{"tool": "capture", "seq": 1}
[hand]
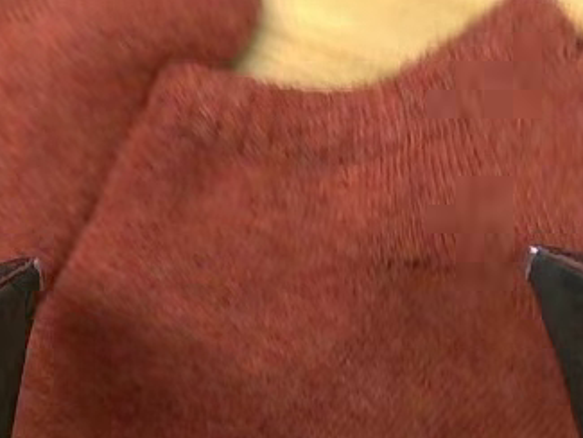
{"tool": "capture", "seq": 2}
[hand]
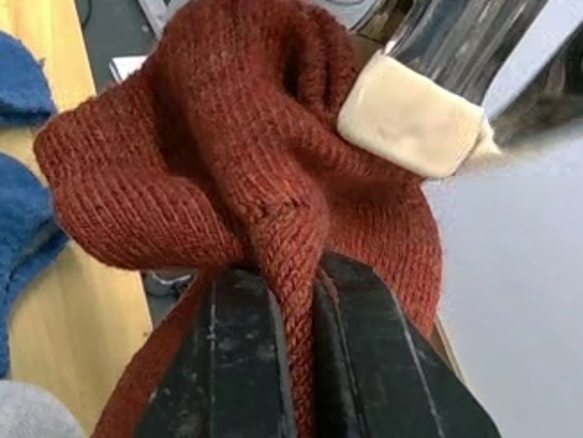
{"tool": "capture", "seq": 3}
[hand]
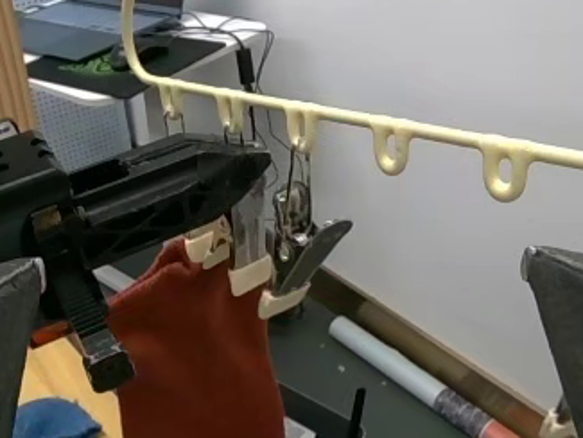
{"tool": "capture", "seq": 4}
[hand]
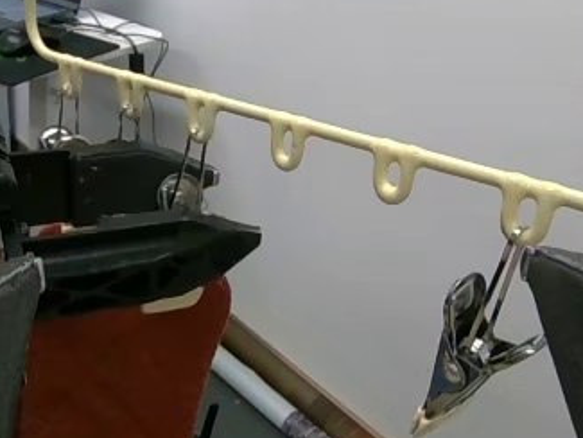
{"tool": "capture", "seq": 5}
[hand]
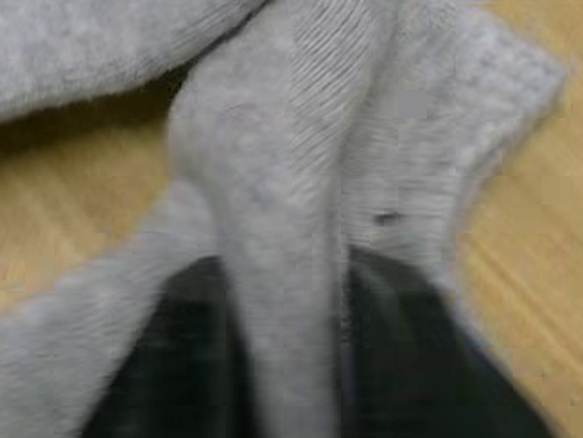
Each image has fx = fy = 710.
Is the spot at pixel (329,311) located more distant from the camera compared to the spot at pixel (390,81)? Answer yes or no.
No

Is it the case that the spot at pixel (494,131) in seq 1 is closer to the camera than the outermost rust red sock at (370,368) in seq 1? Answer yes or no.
No

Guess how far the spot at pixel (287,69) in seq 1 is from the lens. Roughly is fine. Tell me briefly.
Close to 13 cm.

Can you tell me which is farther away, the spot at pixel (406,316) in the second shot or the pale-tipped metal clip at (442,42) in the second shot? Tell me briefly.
The pale-tipped metal clip at (442,42) in the second shot, I'd say.

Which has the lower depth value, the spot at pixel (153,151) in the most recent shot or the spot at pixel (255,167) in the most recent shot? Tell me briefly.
Should be the spot at pixel (255,167) in the most recent shot.

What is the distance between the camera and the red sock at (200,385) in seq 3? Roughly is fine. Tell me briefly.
That's 33 cm.

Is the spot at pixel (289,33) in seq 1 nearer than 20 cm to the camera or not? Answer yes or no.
Yes

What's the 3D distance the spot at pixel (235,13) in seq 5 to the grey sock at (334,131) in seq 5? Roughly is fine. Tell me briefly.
~3 cm

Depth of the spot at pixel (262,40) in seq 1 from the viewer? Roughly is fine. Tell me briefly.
The camera is 14 cm from the spot at pixel (262,40) in seq 1.

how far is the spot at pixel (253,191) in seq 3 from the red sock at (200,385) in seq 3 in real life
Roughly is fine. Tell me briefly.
Around 12 cm, point to point.

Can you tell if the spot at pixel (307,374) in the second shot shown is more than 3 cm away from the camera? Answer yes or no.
Yes

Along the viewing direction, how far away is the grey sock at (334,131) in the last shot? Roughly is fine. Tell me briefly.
Somewhere near 11 cm.

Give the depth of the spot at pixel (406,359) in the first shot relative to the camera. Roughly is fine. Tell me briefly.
About 11 cm from the camera.

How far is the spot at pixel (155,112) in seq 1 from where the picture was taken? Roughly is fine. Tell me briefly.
Looks like 12 cm.

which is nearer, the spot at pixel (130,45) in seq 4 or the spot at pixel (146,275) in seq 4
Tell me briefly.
The spot at pixel (146,275) in seq 4, by the look of it.

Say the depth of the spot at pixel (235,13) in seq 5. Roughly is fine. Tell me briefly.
The camera is 12 cm from the spot at pixel (235,13) in seq 5.

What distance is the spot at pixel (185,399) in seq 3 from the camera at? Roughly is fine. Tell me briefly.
About 33 cm from the camera.

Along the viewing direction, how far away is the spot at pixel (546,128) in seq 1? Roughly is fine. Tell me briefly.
The spot at pixel (546,128) in seq 1 sits about 13 cm away.

